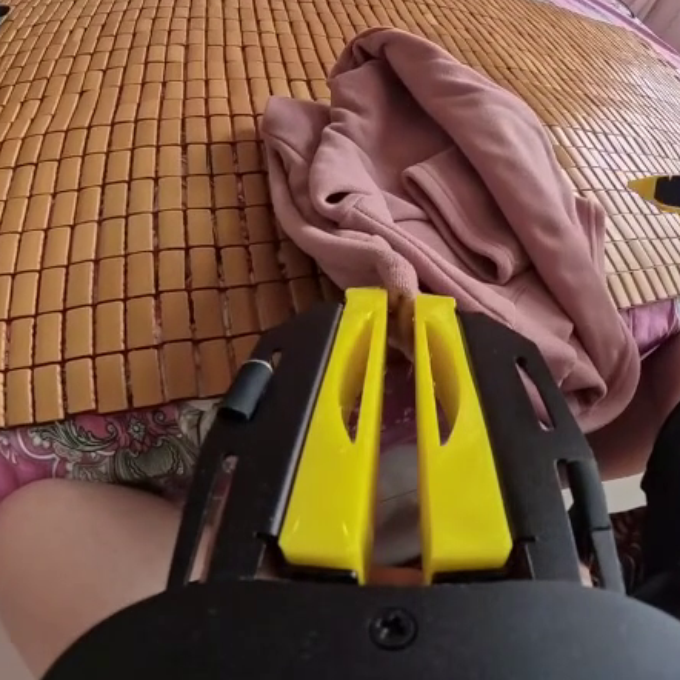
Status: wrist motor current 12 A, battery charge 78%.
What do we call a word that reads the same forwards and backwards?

It is called a palindrome.

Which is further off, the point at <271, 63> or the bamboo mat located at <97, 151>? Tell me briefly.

The point at <271, 63>, by depth.

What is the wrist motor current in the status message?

12 A

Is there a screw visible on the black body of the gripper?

Yes, there is a screw near the bottom of the photo.

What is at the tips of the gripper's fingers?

A crumpled pink garment is at the tips of the gripper's fingers.

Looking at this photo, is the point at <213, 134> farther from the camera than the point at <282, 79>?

no

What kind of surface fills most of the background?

It is a mat made of many small brown tiles, laid over patterned fabric.

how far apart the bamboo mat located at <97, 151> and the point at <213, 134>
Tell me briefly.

121mm

